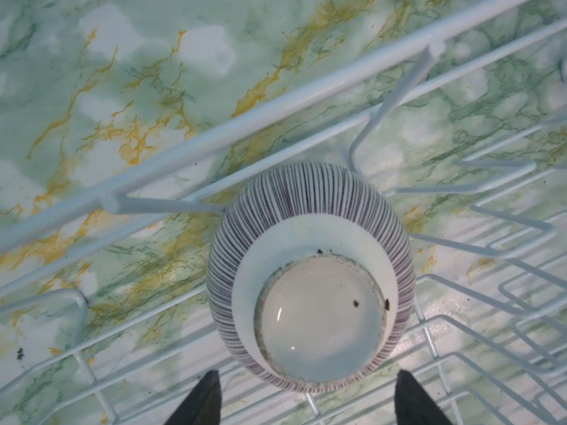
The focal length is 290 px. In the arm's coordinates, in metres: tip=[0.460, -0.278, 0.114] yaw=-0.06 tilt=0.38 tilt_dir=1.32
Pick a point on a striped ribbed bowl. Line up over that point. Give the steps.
Striped ribbed bowl: at (312, 274)
Where the gripper would land: (300, 360)
Gap right in the picture ~ 0.004 m
Gap up in the picture ~ 0.031 m
Picture right, in the arm's axes = (cos(yaw), sin(yaw)) = (cos(-0.06), sin(-0.06)) = (0.998, -0.060)
Picture up, in the arm's axes = (-sin(yaw), cos(yaw)) = (0.060, 0.998)
Move = gap right * picture right + gap up * picture up = 0.004 * (0.998, -0.060) + 0.031 * (0.060, 0.998) = (0.006, 0.031) m
New position = tip + move = (0.460, -0.278) + (0.006, 0.031) = (0.466, -0.247) m
Distance to move = sqrt(0.006**2 + 0.031**2) = 0.032 m
Lined up before the move (within 0.02 m)? 0.032 >= 0.02, so no
